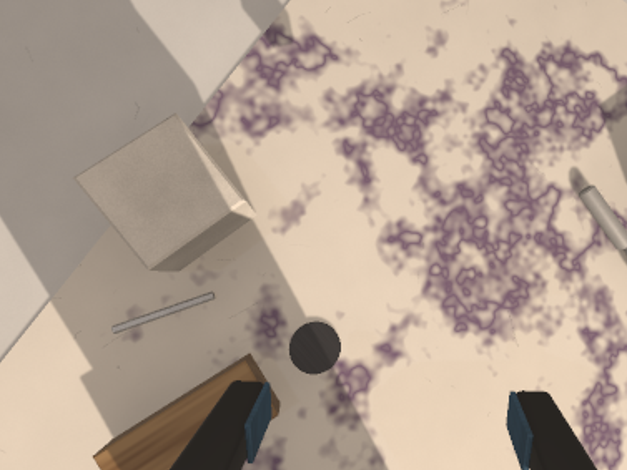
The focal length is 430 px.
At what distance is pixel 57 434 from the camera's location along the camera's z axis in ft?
0.68

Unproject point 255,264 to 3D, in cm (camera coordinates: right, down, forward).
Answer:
(-2.5, 1.4, 21.4)

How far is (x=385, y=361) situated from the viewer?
0.21m

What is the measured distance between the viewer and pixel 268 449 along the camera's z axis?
0.677 feet

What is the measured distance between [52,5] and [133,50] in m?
0.04

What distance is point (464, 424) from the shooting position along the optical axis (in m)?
0.21

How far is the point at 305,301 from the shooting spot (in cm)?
21.3

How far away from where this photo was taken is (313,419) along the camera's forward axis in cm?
20.8

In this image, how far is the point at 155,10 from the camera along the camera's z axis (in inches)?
8.91

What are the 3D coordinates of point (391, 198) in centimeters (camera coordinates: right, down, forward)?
(4.2, -1.9, 21.8)

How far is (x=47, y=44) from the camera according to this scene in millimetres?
224

